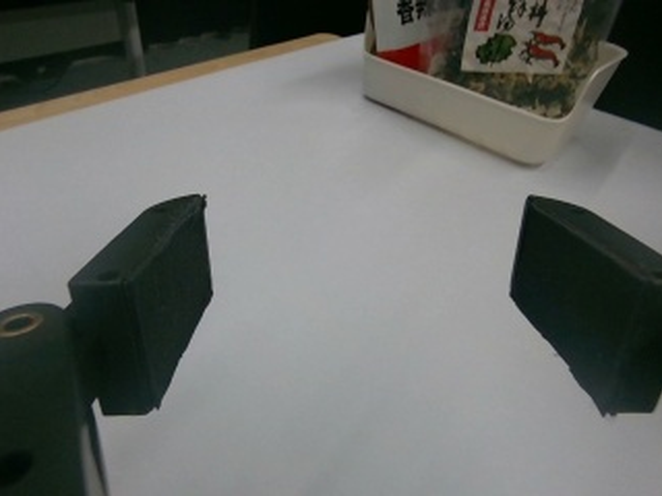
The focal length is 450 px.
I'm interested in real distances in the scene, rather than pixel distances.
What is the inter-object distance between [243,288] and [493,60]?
326mm

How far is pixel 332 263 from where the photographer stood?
0.293 metres

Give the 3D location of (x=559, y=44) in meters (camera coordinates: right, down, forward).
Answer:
(0.203, -0.181, 0.395)

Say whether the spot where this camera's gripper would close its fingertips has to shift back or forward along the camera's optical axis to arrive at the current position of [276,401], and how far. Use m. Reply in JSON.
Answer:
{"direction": "forward", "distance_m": 0.107}

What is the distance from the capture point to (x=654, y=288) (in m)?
0.072

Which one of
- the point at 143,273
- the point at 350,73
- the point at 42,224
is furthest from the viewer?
the point at 350,73

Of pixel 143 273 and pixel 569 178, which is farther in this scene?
pixel 569 178

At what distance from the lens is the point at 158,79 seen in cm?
52.8

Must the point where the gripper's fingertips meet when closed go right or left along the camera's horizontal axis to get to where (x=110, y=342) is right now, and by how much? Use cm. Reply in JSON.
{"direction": "left", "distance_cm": 4.2}

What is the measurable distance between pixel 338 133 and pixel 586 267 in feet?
1.214

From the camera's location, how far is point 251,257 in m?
0.288

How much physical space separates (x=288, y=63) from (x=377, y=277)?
0.389 m

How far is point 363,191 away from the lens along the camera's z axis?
0.362 metres

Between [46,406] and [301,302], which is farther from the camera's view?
[301,302]

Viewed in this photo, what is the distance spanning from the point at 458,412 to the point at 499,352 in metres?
0.050

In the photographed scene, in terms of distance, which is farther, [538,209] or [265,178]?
[265,178]

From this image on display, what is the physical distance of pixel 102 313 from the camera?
0.238 ft

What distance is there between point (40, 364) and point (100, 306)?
0.51 inches

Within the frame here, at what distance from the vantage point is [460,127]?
0.440m

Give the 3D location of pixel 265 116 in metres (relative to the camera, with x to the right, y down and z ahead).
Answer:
(-0.064, -0.130, 0.443)

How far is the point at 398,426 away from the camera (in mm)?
212

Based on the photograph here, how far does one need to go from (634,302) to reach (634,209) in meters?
0.379

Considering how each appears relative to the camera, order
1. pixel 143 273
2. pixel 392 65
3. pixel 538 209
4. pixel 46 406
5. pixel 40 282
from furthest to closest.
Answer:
1. pixel 392 65
2. pixel 40 282
3. pixel 538 209
4. pixel 143 273
5. pixel 46 406

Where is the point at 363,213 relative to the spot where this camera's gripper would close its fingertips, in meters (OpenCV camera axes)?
(0.019, -0.021, 0.231)

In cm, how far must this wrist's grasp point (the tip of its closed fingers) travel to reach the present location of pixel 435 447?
14.5

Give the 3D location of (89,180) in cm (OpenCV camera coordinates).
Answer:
(-17.8, -5.0, 33.1)

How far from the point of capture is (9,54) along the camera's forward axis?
4.804ft
